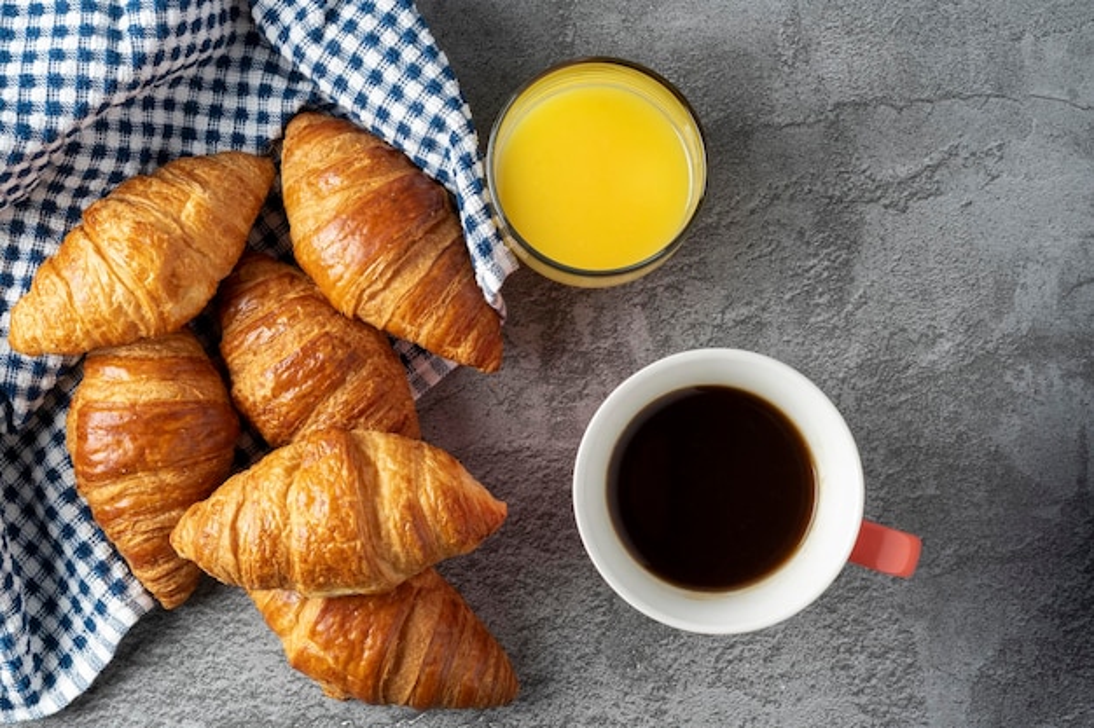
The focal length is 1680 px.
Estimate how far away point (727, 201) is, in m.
0.595
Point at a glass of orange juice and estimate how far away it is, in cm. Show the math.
Location: (596, 171)
Opposite edges: (574, 285), (619, 60)
Size in pixels = √((619 - 574)² + (285 - 60)²) = 229 px
Physical size ≈ 7.6 cm
Depth = focal length × physical size / size in pixels = 1680 × 7.6 / 229 = 55.8 cm
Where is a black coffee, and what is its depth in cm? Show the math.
Location: (712, 487)
Opposite edges: (609, 473), (813, 501)
Size in pixels = √((813 - 609)² + (501 - 473)²) = 206 px
Physical size ≈ 6.7 cm
Depth = focal length × physical size / size in pixels = 1680 × 6.7 / 206 = 54.6 cm
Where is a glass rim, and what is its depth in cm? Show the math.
Location: (533, 248)
Opposite edges: (591, 56), (598, 280)
Size in pixels = √((598 - 591)² + (280 - 56)²) = 224 px
Physical size ≈ 7.2 cm
Depth = focal length × physical size / size in pixels = 1680 × 7.2 / 224 = 54.0 cm
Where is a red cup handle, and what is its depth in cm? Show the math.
Location: (886, 550)
Opposite edges: (855, 542), (918, 559)
Size in pixels = √((918 - 855)² + (559 - 542)²) = 65 px
Physical size ≈ 2.0 cm
Depth = focal length × physical size / size in pixels = 1680 × 2.0 / 65 = 51.7 cm
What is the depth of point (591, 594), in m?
0.595
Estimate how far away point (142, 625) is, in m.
0.589
